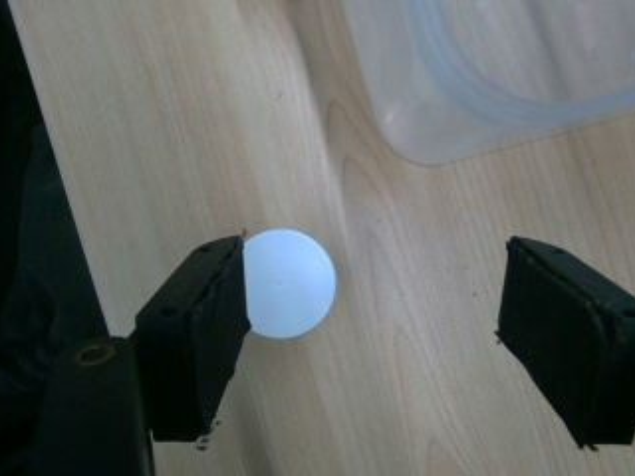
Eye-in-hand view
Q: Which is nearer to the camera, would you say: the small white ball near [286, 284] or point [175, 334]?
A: That's point [175, 334].
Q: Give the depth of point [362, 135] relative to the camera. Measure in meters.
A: Maybe 0.212 m.
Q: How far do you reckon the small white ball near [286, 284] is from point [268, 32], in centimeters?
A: Best guess: 13.0 cm.
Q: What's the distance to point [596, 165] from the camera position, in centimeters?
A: I'd say 21.8 cm.
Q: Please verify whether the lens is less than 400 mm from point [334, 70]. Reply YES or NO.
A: YES
